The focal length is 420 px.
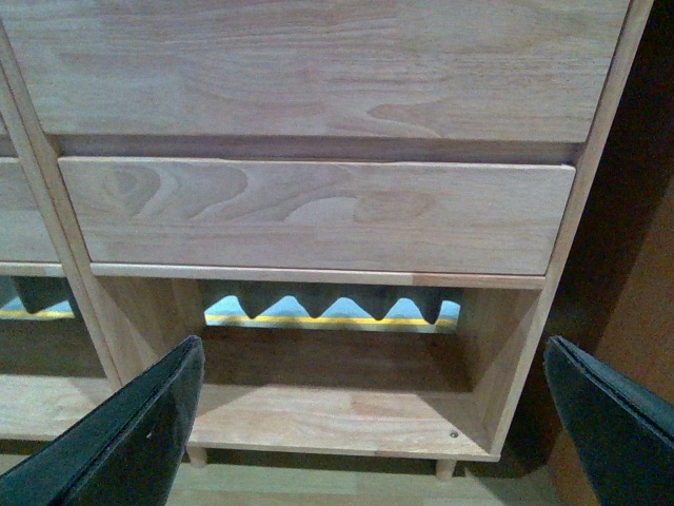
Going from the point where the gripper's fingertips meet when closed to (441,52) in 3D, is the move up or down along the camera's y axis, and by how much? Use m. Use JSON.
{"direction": "up", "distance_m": 0.203}

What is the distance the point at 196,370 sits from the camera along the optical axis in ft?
0.32

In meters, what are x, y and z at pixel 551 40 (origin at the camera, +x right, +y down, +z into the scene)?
(0.185, -0.187, 0.358)

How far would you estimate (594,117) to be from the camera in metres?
0.39

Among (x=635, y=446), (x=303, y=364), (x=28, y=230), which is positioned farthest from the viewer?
(x=303, y=364)

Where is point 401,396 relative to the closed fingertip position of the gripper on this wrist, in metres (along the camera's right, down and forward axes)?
(0.113, 0.236, 0.676)

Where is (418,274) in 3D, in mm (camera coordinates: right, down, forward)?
(97, 20, 496)

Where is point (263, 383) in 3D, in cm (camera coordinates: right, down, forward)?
(-14.0, 24.2, 80.7)

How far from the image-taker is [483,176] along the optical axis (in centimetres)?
42.9

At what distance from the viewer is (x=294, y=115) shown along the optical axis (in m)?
0.41

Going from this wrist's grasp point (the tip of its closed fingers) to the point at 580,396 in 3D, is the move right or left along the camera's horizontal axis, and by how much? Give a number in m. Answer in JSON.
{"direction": "right", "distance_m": 0.043}

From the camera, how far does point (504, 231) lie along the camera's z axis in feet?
1.51

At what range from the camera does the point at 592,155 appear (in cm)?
41.1

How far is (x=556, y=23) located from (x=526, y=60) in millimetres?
34

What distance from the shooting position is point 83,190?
0.47 m

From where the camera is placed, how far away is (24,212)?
0.48 metres

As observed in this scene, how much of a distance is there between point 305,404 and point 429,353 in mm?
276

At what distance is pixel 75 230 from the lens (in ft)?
1.61

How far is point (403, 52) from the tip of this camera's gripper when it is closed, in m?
0.34

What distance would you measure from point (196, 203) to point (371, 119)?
0.21 m

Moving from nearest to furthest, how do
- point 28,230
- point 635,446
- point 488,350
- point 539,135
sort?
point 635,446 < point 539,135 < point 28,230 < point 488,350

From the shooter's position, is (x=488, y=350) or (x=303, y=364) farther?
(x=303, y=364)

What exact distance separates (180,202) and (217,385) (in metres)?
0.46

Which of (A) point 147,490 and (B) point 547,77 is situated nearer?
(A) point 147,490

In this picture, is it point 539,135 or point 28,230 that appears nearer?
point 539,135

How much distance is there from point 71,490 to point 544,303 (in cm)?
53.9

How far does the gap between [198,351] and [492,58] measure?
1.230 ft
